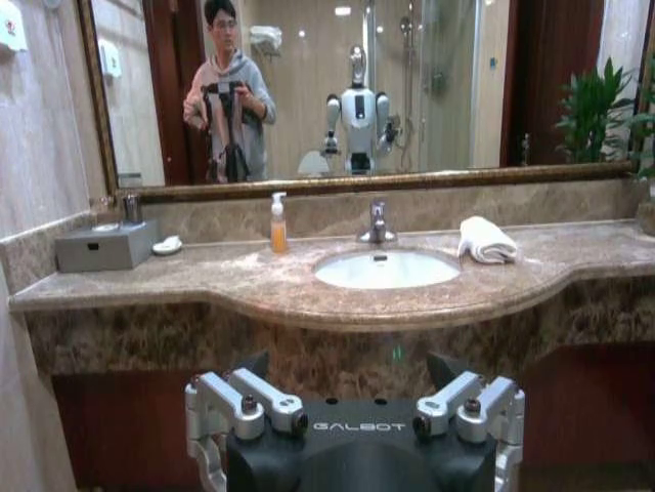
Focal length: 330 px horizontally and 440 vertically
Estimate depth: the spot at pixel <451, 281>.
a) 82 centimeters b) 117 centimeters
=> a
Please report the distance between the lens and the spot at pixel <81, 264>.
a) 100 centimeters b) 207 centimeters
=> a
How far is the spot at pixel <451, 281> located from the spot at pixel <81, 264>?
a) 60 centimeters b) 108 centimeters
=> b
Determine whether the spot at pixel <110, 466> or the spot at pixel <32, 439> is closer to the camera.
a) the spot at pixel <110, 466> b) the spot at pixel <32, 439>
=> b
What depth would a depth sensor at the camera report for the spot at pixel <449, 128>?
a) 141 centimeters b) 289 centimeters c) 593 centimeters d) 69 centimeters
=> b
